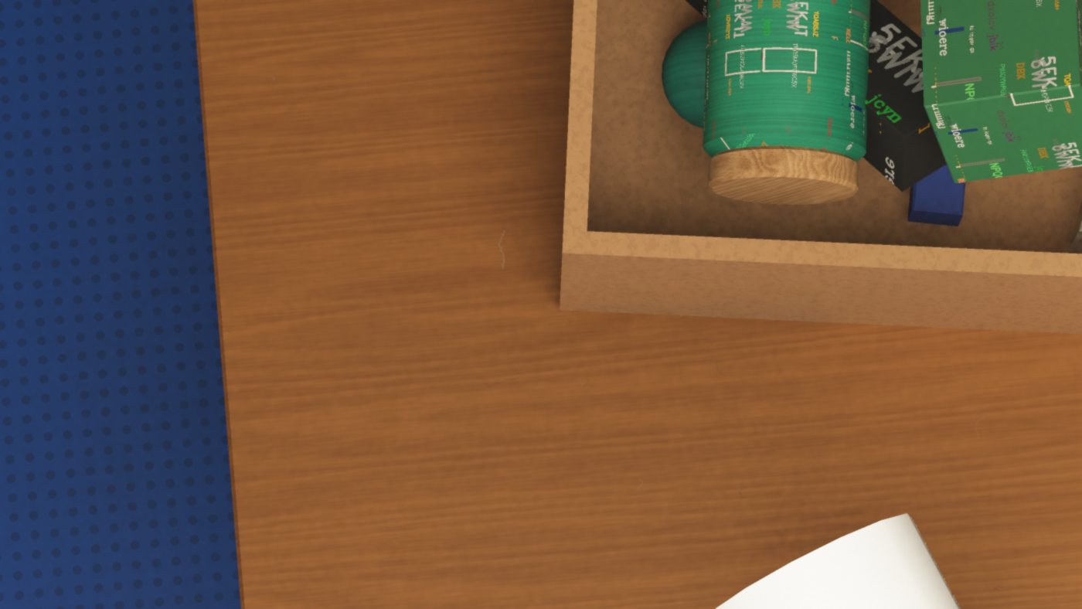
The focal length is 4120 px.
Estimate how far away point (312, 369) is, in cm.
207.7
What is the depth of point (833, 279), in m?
1.99
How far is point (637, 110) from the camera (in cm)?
210.5
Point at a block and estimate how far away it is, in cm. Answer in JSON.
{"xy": [937, 199], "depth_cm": 206.9}
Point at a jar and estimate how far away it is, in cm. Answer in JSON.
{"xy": [786, 99], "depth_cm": 194.5}
